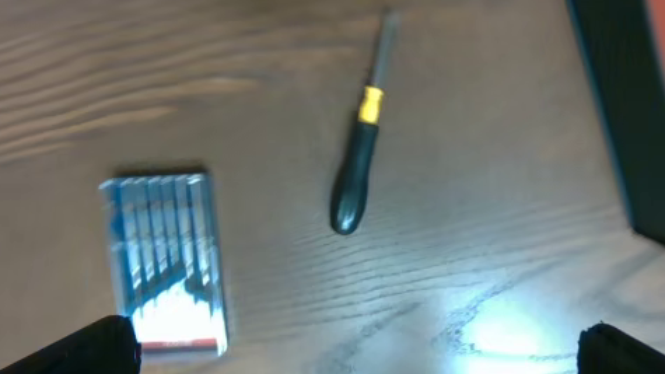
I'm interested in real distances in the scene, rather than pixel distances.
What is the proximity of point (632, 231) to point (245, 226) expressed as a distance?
0.895ft

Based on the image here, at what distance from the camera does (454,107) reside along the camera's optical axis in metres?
0.305

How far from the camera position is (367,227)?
1.052 feet

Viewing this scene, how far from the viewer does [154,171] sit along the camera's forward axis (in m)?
0.327

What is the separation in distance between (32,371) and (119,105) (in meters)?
0.284

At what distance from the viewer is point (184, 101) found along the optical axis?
1.046 feet

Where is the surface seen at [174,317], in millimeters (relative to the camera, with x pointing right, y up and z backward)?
(-114, -94, -337)

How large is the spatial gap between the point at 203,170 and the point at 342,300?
0.443 ft

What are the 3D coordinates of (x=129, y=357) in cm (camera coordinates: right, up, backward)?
(-4.2, -3.5, -9.6)

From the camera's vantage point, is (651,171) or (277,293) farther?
(277,293)

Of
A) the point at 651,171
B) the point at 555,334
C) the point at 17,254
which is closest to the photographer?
the point at 651,171

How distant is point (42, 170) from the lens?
33.4 cm

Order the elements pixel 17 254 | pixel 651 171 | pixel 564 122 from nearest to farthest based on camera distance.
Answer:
pixel 651 171, pixel 564 122, pixel 17 254

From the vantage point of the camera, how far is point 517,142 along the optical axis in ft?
1.000

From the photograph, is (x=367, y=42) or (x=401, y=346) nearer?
(x=367, y=42)

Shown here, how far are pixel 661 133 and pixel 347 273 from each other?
21.5cm

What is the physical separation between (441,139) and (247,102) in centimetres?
13.6

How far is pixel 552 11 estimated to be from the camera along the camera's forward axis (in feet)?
0.956

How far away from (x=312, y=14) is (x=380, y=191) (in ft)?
0.418

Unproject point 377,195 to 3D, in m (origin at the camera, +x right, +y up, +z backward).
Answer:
(0.032, -0.006, -0.317)

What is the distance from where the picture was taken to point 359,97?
30.9 cm

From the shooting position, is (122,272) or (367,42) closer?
(367,42)

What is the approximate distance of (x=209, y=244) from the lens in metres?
0.324
